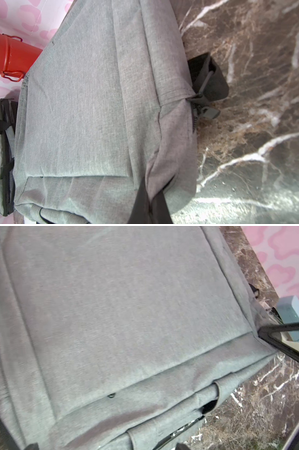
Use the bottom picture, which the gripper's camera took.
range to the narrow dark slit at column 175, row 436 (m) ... 0.259
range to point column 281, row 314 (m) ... 0.491
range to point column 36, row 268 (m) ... 0.194
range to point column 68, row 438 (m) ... 0.170
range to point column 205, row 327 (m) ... 0.293
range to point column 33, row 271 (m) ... 0.192
